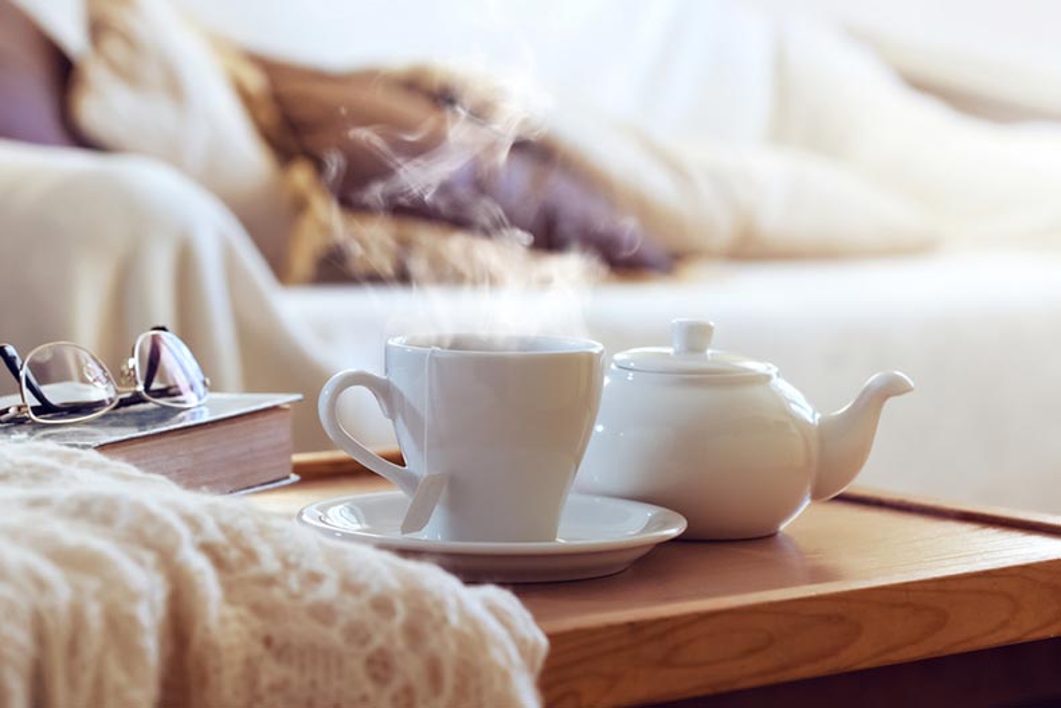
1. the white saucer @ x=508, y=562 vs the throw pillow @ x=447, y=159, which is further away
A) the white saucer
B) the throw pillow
B)
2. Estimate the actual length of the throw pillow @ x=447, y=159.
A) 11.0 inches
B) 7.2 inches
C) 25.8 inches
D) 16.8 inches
D)
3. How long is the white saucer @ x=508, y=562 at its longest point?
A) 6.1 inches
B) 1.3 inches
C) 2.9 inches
A)
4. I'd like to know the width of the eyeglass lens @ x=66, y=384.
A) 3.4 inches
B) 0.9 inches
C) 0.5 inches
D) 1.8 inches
D)
